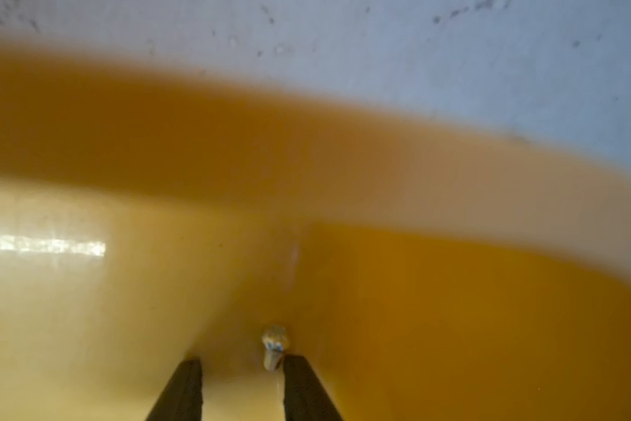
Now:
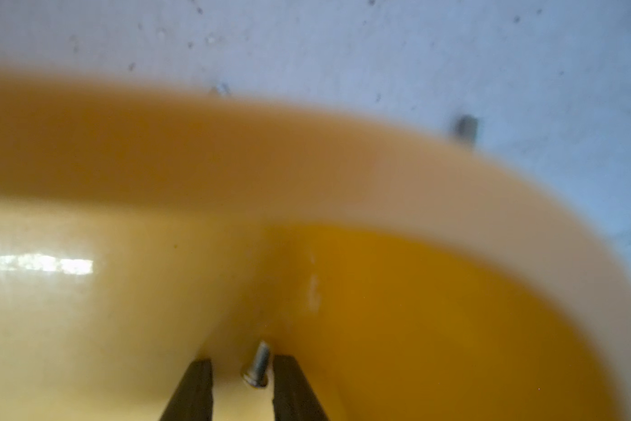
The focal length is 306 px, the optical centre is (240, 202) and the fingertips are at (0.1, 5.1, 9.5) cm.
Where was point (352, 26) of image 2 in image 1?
[415, 42]
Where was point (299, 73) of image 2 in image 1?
[361, 85]
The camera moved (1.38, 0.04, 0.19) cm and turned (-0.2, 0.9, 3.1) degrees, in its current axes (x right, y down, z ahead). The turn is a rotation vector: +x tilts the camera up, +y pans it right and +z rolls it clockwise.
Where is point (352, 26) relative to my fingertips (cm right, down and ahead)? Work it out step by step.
Same point in image 1: (415, 42)
Lens distortion: small
With the camera's turn undone = (415, 42) rotated by (0.2, -0.9, -3.1) degrees = (400, 33)
Shift in x = 400 - 352 = 48 px
Pixels from centre = 400 - 240 = 160 px
Depth = (focal length * move right - pixels from centre * move ahead) / shift = (306 * 1.38 - 160 * 0.19) / 48 = (422.28 - 30.4) / 48 = 391.88 / 48 = 8.2 cm
Right of the camera: about 3.0 cm
Down from the camera: about -4.4 cm
From the fingertips = (right, down, depth) - fingertips = (3.0, -4.4, 8.2) - (0.1, 5.1, 9.5) = (2.9, -9.5, -1.3) cm
Between the fingers? no
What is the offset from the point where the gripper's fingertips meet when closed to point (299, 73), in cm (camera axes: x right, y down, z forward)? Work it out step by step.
Same point in image 1: (361, 85)
Lens distortion: small
With the camera's turn undone = (361, 85) rotated by (0.2, -0.9, -3.1) degrees = (349, 78)
Shift in x = 349 - 299 = 50 px
Pixels from centre = 349 - 240 = 109 px
Depth = (focal length * move right - pixels from centre * move ahead) / shift = (306 * 1.38 - 109 * 0.19) / 50 = (422.28 - 20.71) / 50 = 401.57 / 50 = 8.0 cm
Right of the camera: about 1.6 cm
Down from the camera: about -3.1 cm
From the fingertips = (right, down, depth) - fingertips = (1.6, -3.1, 8.0) - (0.1, 5.1, 9.5) = (1.5, -8.2, -1.5) cm
Between the fingers? no
